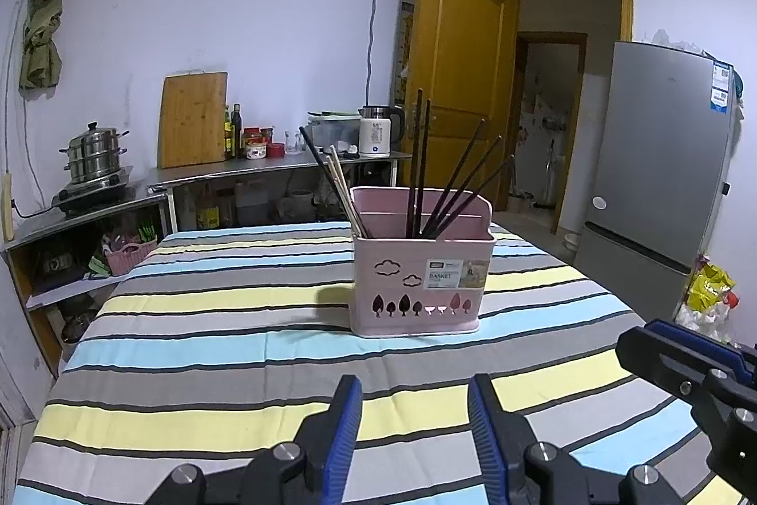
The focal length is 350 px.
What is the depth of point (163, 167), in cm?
121.6
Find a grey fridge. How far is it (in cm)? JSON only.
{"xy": [661, 185], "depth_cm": 97.3}
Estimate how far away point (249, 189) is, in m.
1.481
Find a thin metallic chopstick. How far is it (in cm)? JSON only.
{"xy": [428, 232], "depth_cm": 34.2}
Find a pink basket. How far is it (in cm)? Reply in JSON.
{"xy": [412, 285], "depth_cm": 35.7}
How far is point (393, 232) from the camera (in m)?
0.368
